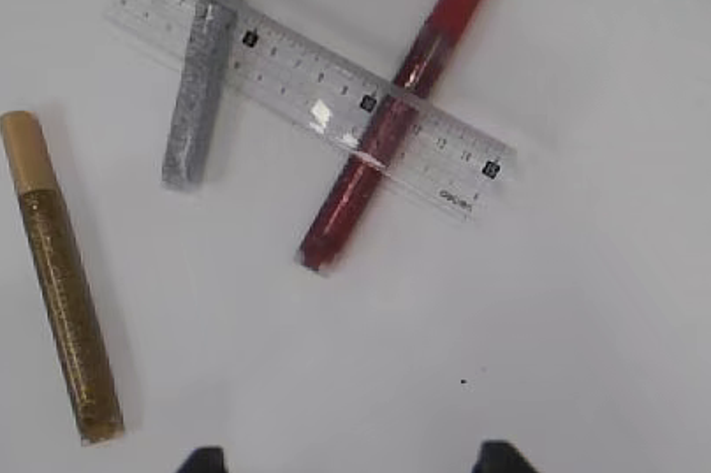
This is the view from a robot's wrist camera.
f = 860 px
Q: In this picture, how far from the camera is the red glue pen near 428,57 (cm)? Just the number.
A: 30.8
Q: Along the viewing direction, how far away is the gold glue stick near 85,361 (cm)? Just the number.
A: 32.4
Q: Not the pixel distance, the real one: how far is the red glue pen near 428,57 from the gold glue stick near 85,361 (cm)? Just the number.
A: 16.9
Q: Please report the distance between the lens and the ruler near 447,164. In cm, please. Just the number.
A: 30.4
